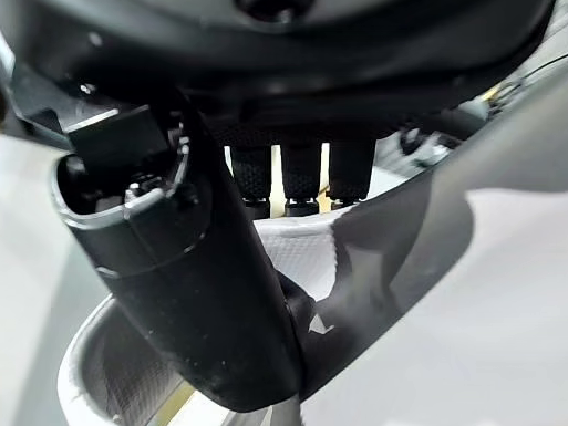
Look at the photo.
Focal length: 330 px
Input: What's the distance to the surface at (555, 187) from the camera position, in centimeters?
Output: 9.7 centimeters
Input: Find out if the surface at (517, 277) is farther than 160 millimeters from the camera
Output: nope
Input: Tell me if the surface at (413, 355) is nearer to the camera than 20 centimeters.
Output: yep
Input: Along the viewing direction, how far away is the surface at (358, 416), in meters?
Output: 0.082 meters
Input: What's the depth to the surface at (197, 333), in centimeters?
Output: 6.8 centimeters
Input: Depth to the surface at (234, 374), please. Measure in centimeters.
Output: 7.8 centimeters
